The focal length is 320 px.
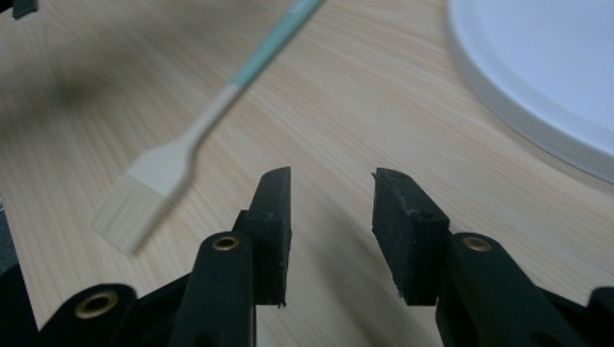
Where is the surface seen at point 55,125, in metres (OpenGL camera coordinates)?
(-0.155, 0.030, -0.193)

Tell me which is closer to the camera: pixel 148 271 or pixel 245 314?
pixel 245 314

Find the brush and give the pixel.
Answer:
(196, 130)

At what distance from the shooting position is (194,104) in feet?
0.582

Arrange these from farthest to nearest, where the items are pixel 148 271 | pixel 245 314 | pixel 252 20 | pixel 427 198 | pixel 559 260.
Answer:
pixel 252 20 → pixel 148 271 → pixel 559 260 → pixel 427 198 → pixel 245 314

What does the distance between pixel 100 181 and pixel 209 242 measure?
0.424ft

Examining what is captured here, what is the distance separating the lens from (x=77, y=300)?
0.057m

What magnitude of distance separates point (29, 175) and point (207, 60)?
0.120 m

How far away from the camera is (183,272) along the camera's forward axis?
12.8 cm

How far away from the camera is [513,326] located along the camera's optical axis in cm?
4.8

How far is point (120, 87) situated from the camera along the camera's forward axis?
0.199 m

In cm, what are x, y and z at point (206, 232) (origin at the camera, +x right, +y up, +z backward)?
(-4.3, -2.6, -13.7)

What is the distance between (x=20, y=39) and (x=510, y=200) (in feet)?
1.173

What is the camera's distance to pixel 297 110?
160 millimetres

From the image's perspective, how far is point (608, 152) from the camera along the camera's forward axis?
0.108 metres

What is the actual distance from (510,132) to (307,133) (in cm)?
8.8

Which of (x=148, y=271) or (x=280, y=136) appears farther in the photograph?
(x=280, y=136)

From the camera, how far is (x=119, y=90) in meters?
0.197
